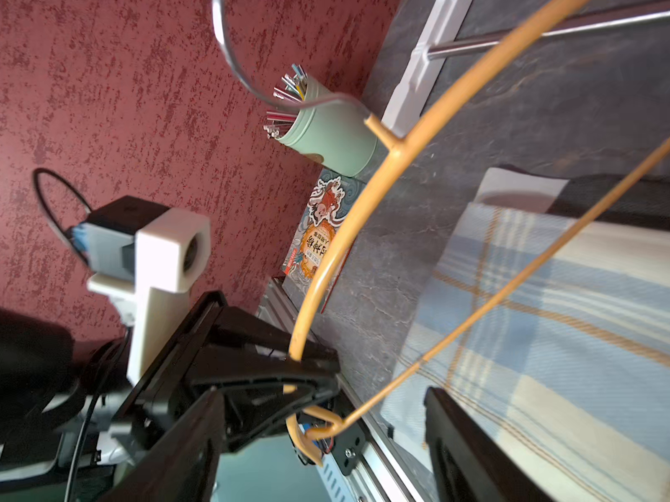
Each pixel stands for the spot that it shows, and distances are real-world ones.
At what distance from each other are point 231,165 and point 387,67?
34.4 cm

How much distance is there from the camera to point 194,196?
0.536 metres

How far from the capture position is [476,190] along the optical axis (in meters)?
0.352

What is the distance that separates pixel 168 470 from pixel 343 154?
469 millimetres

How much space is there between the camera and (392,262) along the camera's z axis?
16.71 inches

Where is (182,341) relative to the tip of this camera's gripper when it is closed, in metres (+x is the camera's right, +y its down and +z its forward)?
(-0.088, 0.002, 0.070)

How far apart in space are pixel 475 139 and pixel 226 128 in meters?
0.423

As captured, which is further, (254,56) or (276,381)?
(254,56)

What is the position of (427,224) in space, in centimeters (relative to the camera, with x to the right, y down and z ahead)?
(12.6, -3.4, 39.4)

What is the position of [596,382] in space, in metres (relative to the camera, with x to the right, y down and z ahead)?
(0.199, 0.094, 0.229)

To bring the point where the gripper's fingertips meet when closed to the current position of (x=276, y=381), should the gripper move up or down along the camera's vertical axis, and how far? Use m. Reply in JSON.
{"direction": "down", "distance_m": 0.019}

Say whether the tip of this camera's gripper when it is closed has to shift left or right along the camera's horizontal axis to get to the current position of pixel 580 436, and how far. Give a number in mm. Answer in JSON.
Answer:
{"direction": "right", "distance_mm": 190}

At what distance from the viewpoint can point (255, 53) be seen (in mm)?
503

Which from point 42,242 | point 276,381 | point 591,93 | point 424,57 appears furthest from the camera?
point 42,242

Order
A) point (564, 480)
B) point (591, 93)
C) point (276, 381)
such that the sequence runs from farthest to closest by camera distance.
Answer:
point (591, 93), point (564, 480), point (276, 381)

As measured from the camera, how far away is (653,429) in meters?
0.208

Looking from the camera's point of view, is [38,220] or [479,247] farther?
[38,220]

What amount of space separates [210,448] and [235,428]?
0.303 ft

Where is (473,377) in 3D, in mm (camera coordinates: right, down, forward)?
(136, 117, 290)

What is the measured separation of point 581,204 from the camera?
0.258m

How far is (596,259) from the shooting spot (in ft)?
0.749

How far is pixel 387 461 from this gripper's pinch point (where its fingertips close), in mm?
343

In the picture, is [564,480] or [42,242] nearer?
[564,480]

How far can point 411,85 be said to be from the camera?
414 millimetres

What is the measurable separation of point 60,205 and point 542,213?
66.4cm

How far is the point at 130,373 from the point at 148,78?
47.1 cm

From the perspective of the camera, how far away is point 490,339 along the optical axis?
0.286 meters
